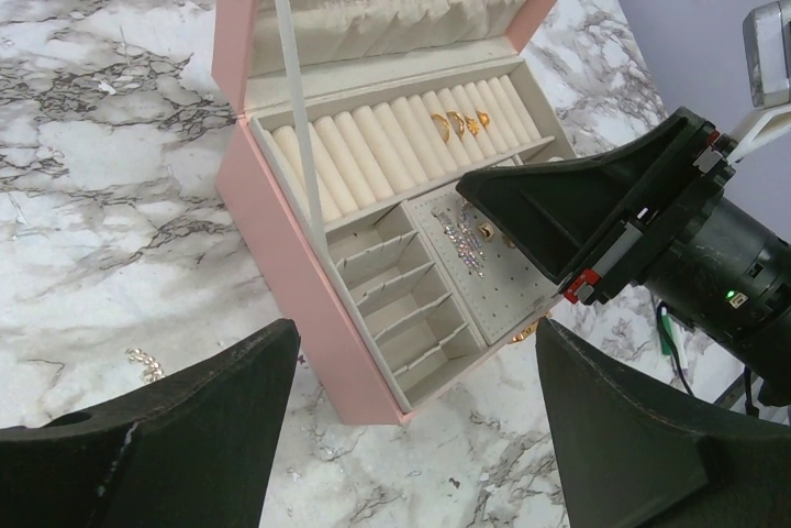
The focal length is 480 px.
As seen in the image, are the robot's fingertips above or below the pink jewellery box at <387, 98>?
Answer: below
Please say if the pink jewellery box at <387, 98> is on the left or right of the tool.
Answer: left
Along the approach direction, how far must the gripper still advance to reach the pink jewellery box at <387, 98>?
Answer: about 187 mm
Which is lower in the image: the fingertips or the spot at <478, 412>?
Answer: the spot at <478, 412>
